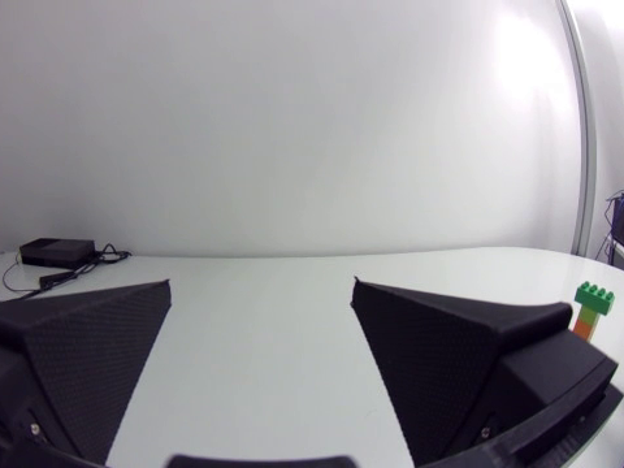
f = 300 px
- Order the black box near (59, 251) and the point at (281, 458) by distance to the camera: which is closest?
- the point at (281, 458)
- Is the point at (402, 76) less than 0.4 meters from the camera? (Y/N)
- N
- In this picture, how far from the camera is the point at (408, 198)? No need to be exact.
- ~83 centimeters
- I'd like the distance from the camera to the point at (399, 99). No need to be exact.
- ~74 centimeters
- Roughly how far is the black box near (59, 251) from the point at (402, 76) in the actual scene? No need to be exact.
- ~107 centimeters
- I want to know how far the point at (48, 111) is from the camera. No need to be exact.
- ~58 centimeters
